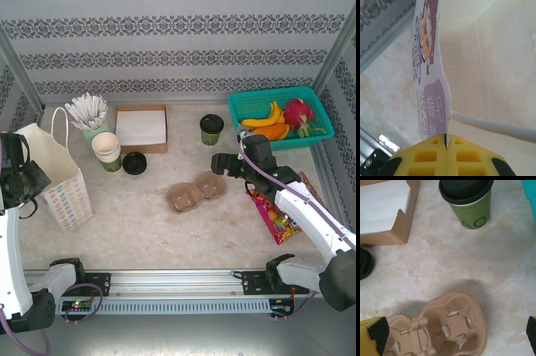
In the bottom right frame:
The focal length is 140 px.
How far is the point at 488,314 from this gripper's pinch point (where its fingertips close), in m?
0.178

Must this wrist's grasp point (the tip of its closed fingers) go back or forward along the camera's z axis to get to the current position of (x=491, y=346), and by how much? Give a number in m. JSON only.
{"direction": "forward", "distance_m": 0.141}

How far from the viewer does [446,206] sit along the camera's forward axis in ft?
1.200

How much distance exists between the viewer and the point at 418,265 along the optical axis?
0.335 meters

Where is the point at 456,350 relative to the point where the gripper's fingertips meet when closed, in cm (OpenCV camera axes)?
(0.6, 9.4, 13.1)

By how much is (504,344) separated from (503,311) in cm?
5.3

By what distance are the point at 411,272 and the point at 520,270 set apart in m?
0.230

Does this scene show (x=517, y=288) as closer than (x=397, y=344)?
Yes

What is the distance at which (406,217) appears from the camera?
0.358 metres

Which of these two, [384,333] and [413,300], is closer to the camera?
[384,333]

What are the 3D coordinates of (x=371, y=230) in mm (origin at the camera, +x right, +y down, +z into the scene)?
(-200, -99, 388)

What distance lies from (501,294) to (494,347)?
0.089 m

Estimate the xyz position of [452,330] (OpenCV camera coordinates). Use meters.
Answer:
(0.009, 0.115, 0.262)

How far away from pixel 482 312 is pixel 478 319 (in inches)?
1.77

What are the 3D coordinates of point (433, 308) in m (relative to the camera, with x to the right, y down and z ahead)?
(-0.024, 0.069, 0.247)

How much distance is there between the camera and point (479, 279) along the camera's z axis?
10.91 inches

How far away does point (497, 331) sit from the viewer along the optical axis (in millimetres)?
237

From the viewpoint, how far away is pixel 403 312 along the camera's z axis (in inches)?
12.12

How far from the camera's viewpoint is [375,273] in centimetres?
36.9

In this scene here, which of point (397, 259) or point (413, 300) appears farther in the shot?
point (397, 259)

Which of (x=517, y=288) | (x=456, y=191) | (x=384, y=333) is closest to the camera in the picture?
(x=384, y=333)

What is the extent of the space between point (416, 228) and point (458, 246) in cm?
13.0

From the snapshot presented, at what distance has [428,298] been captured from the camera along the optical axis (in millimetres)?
300

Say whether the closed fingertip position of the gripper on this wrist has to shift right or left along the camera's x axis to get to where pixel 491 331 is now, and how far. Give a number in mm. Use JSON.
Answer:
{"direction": "right", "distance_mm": 68}

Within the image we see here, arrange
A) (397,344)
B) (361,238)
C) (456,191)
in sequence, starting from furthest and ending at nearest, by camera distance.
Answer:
(361,238)
(397,344)
(456,191)

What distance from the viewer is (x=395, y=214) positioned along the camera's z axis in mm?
375

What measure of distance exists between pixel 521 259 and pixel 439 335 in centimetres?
20.4
